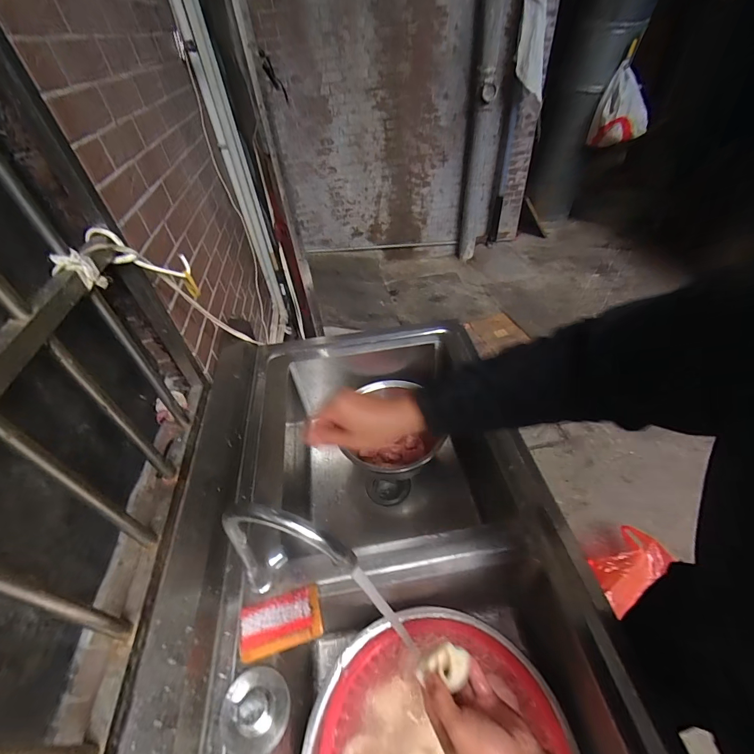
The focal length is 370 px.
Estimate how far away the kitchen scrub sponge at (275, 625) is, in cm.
52.0
